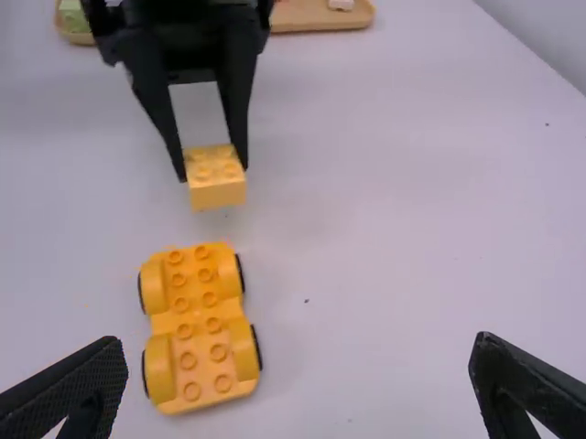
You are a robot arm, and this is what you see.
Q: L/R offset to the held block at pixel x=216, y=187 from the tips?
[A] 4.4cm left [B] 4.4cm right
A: [A]
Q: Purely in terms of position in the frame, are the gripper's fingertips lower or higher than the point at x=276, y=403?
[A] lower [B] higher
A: [B]
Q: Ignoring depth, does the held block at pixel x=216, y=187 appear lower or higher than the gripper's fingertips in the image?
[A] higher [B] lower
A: [A]
